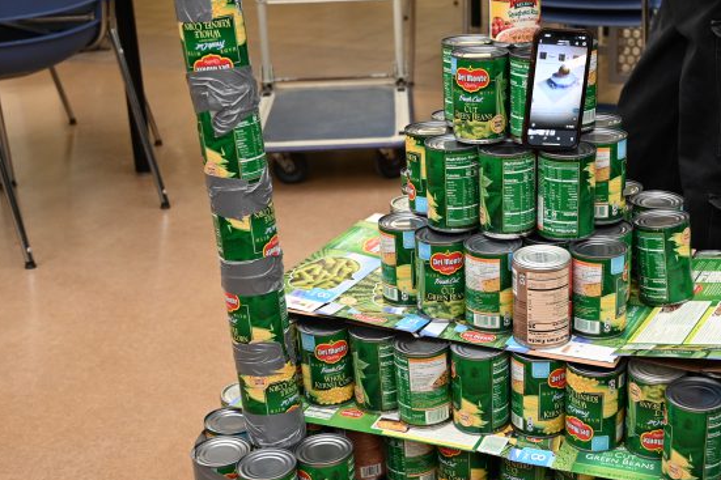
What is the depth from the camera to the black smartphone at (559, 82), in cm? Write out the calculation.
Opposite edges: (566, 28), (552, 151)
Real span parallel to the image plane ≈ 18.8 cm
Span in pixels = √((566 - 552)² + (151 - 28)²) = 124 px
Focal length ≈ 1150 px
Distance = focal length · real span / span in pixels = 1150 · 18.8 / 124 = 174.4 cm
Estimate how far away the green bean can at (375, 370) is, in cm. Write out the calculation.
Opposite edges: (372, 328), (376, 412)
Real span parallel to the image plane ≈ 13.6 cm
Span in pixels = √((376 - 372)² + (412 - 328)²) = 84 px
Distance = focal length · real span / span in pixels = 1150 · 13.6 / 84 = 186.2 cm
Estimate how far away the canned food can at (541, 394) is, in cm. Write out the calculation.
Opposite edges: (537, 357), (537, 436)
Real span parallel to the image plane ≈ 12.1 cm
Span in pixels = 436 - 357 = 79 px
Distance = focal length · real span / span in pixels = 1150 · 12.1 / 79 = 176.1 cm
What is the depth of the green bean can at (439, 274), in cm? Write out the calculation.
Opposite edges: (442, 231), (439, 319)
Real span parallel to the image plane ≈ 13.9 cm
Span in pixels = √((442 - 439)² + (319 - 231)²) = 88 px
Distance = focal length · real span / span in pixels = 1150 · 13.9 / 88 = 181.6 cm
